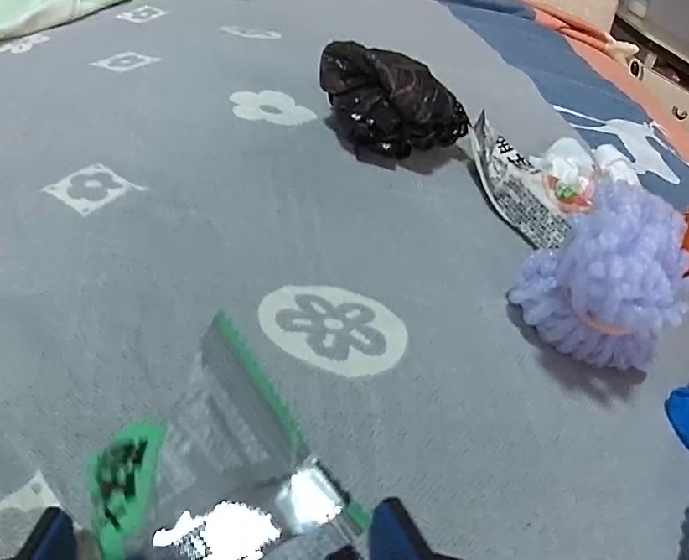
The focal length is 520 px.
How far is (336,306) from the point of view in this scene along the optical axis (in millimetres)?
177

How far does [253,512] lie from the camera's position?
3.46 inches

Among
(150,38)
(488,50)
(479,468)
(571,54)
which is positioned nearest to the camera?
(479,468)

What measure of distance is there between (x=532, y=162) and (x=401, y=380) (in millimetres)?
203

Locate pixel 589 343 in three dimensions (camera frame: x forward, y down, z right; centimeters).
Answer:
(17.0, 1.8, 8.9)

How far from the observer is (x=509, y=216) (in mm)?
254

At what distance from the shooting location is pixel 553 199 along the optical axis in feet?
0.79

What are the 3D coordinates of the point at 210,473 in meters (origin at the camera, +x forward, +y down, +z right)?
(0.092, 0.037, -0.025)

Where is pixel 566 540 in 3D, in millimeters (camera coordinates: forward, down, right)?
(129, 70, 70)

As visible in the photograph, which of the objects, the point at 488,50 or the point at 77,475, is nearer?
the point at 77,475

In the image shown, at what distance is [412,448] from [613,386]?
0.10 meters

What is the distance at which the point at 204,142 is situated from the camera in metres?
0.25

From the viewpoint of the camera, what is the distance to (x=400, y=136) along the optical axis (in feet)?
0.83

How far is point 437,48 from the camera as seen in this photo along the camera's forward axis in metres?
0.41

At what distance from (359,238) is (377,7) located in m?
0.38

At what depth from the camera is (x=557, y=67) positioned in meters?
0.45

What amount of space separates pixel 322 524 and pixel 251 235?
13.3 centimetres

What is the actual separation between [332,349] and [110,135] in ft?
0.56

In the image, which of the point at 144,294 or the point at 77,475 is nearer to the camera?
the point at 77,475

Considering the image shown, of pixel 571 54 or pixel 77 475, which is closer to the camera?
pixel 77 475

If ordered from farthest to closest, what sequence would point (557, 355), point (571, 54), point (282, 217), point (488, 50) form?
point (571, 54), point (488, 50), point (282, 217), point (557, 355)

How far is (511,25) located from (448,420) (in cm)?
52.4

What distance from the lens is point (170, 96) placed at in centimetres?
27.9
